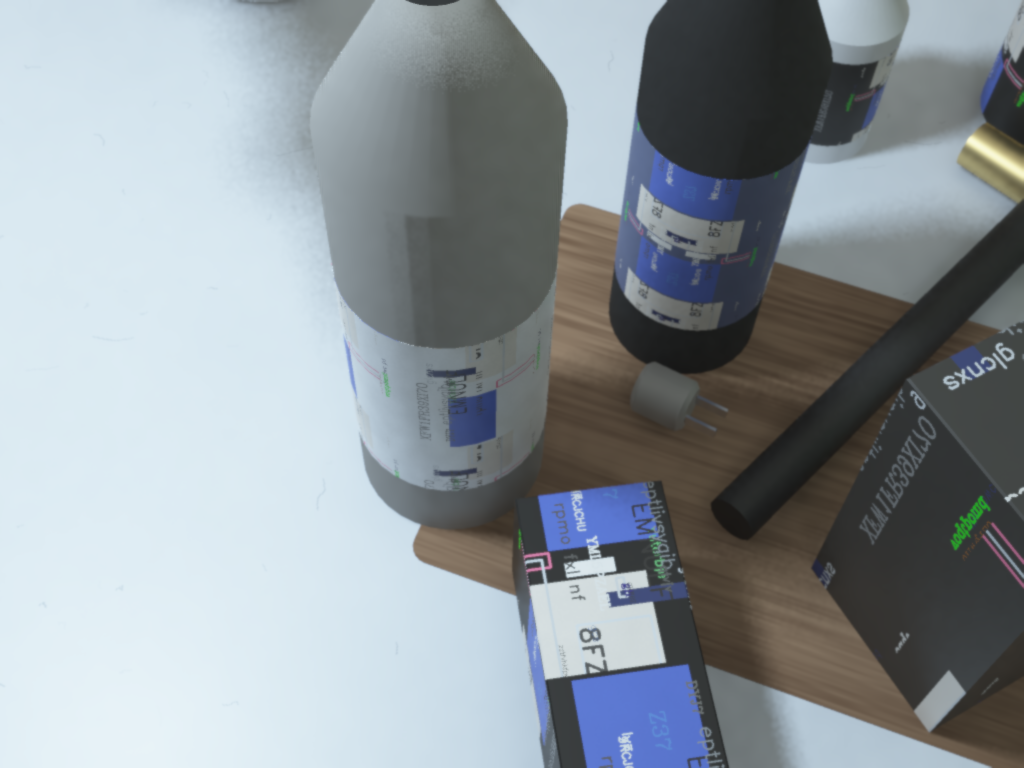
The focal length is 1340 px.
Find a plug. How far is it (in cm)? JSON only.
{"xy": [671, 399], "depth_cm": 64.0}
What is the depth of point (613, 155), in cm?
75.6
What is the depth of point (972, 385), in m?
0.479
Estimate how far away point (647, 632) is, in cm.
52.8
